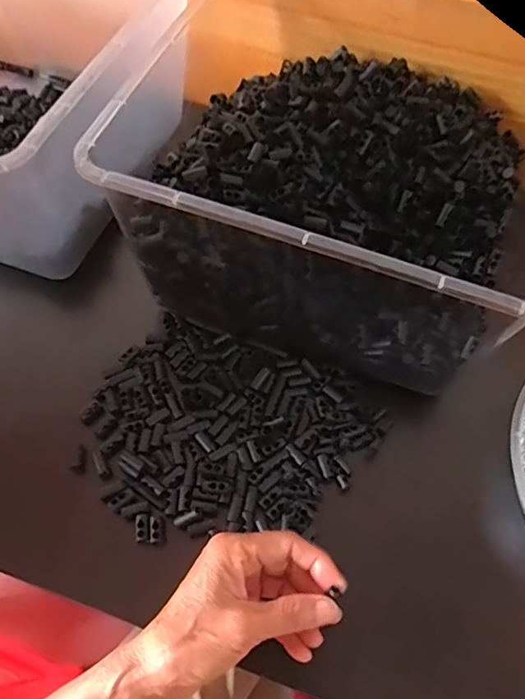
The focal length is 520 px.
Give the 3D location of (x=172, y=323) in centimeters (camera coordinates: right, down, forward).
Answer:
(-7.5, -2.1, 43.6)

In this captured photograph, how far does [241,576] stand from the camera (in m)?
0.285

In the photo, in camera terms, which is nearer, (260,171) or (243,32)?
(260,171)

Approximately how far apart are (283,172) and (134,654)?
0.341 meters

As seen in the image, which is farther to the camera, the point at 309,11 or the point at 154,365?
the point at 309,11

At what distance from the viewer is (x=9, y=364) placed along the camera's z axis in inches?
18.03

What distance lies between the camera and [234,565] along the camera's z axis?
11.15 inches

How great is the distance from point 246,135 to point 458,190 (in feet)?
0.568

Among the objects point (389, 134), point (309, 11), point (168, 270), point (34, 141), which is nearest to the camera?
point (34, 141)

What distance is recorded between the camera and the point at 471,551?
0.371 metres

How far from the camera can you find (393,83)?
45.7 centimetres

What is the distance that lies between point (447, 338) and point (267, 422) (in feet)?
0.489

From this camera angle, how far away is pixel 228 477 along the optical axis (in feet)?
1.194

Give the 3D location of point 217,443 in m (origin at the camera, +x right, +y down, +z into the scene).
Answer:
(-0.034, 0.071, 0.381)

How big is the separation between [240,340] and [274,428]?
0.271 ft

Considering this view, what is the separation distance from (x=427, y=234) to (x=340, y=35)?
210mm

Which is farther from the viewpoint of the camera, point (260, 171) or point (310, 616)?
point (260, 171)

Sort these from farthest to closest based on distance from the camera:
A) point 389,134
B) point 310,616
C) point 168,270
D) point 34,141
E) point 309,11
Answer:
1. point 309,11
2. point 389,134
3. point 168,270
4. point 34,141
5. point 310,616

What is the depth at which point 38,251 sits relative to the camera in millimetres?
438

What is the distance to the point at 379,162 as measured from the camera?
17.11 inches

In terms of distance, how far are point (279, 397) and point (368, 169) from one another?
199 mm

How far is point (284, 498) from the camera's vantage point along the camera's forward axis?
1.169 feet

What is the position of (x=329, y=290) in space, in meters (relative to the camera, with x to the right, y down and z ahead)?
(0.055, -0.047, 0.428)
